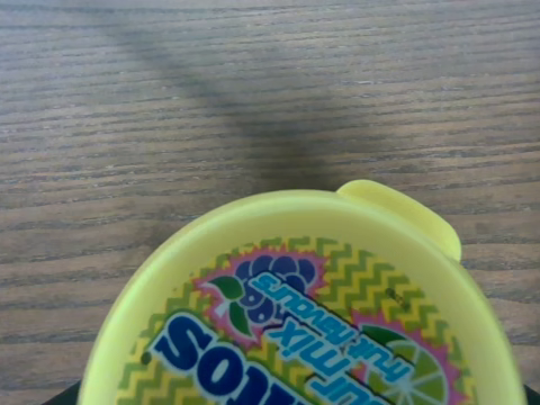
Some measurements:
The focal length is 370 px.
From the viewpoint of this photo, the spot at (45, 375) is 12.9 centimeters away.
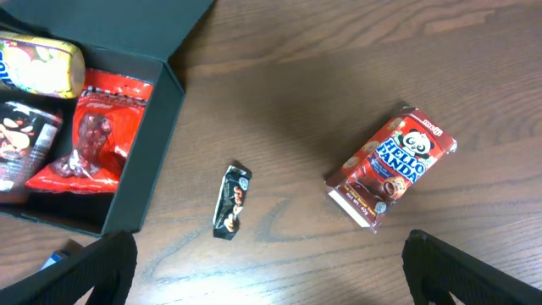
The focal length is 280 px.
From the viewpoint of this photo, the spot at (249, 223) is 32.7 centimeters away.
